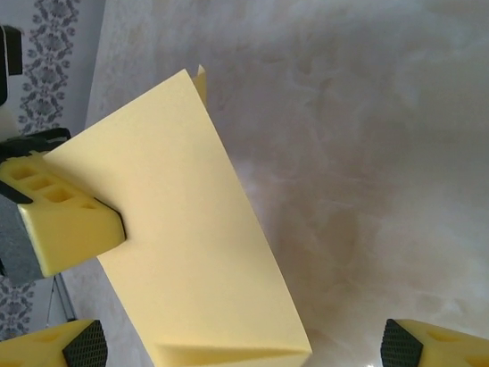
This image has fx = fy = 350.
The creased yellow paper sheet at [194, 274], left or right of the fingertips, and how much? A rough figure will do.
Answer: 0.02 metres to the left
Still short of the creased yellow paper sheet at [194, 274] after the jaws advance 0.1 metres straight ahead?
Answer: No
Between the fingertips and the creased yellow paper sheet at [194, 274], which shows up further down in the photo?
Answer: The fingertips
